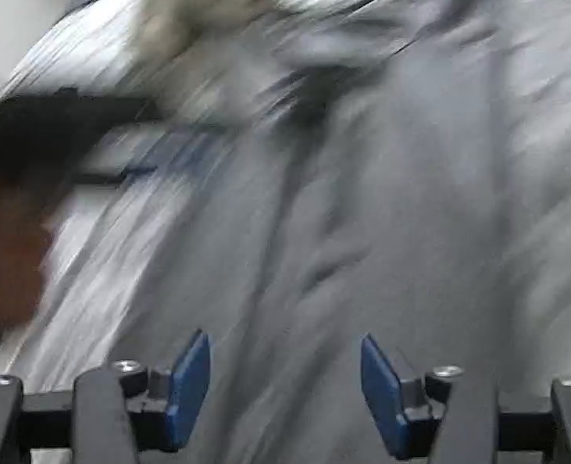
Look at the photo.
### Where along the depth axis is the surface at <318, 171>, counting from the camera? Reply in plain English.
Seen from the camera, the surface at <318, 171> lies at a depth of 38 centimetres.

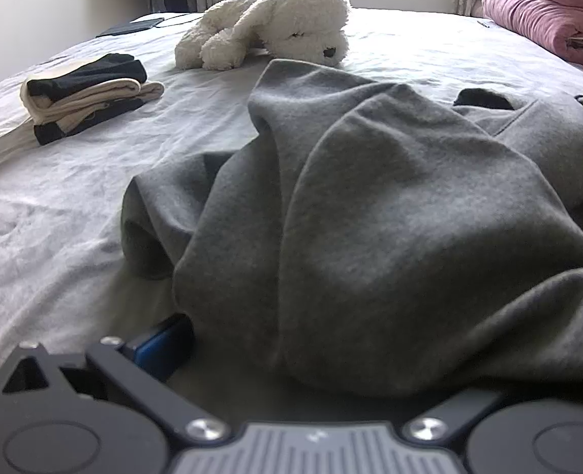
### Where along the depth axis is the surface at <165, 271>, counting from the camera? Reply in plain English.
Seen from the camera, the surface at <165, 271> lies at a depth of 17 centimetres.

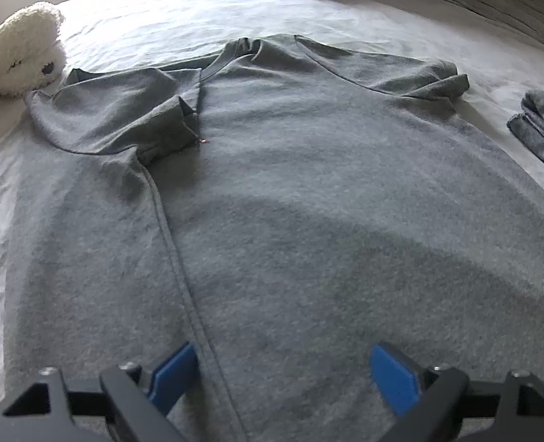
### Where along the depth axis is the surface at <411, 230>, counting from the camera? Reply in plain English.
Seen from the camera, the surface at <411, 230> lies at a depth of 20 centimetres.

